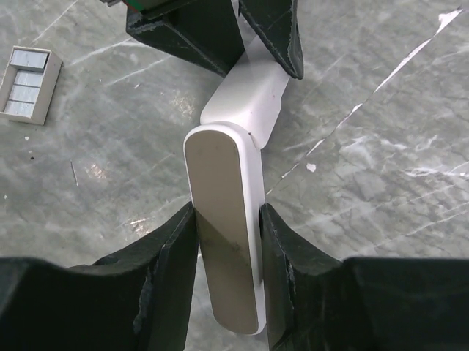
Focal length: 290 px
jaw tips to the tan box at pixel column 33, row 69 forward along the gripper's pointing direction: 111 millimetres
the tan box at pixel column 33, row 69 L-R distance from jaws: 148 millimetres to the left
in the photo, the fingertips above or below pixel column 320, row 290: above
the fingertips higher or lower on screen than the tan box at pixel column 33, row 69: lower
